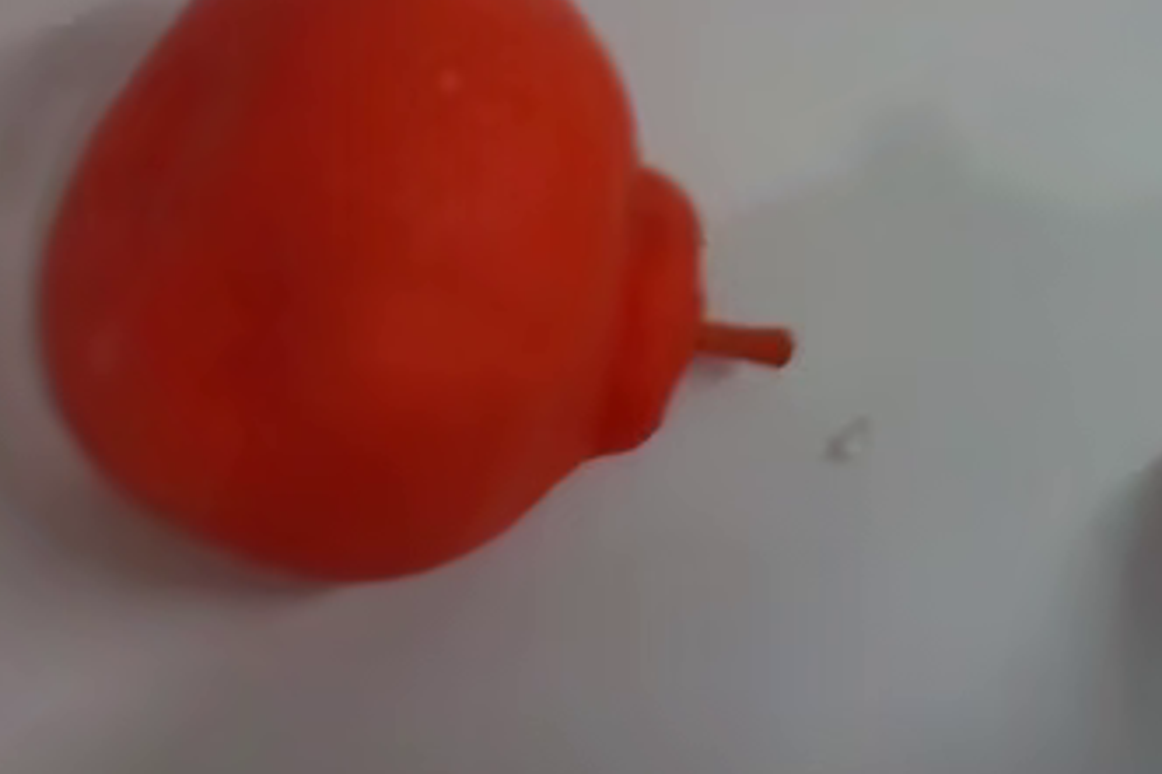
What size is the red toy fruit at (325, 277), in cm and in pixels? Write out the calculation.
Actual size: about 8.0 cm
Endpoints: (77, 437), (622, 87)
Apparent size = sqrt((622 - 77)^2 + (437 - 87)^2) = 648 px
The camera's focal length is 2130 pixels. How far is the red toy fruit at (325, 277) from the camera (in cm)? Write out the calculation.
Depth = focal length * actual size / apparent size = 2130 * 8.0 / 648 = 26.3 cm
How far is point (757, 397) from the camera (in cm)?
31.7
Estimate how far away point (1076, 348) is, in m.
0.339
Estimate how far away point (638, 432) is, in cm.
29.2
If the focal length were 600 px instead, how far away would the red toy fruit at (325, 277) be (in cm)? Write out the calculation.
Depth = focal length * actual size / apparent size = 600 * 8.0 / 648 = 7.4 cm
